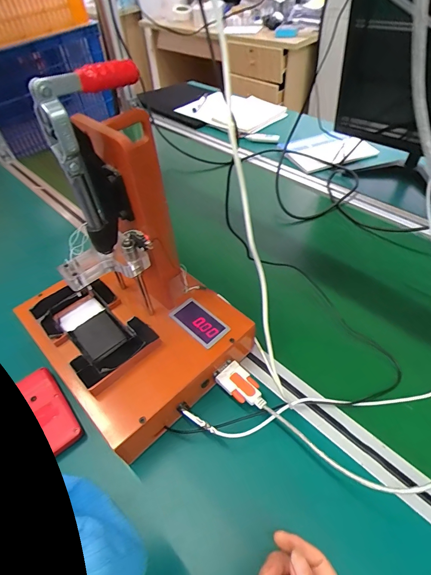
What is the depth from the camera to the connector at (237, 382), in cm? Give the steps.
Edges: (222, 369), (263, 408)
Physical span across the line of sight ≈ 7.0 cm
Span in pixels = √((263 - 222)² + (408 - 369)²) = 57 px
Focal length ≈ 330 px
Depth = focal length · physical span / span in pixels = 330 · 7.0 / 57 = 40.5 cm
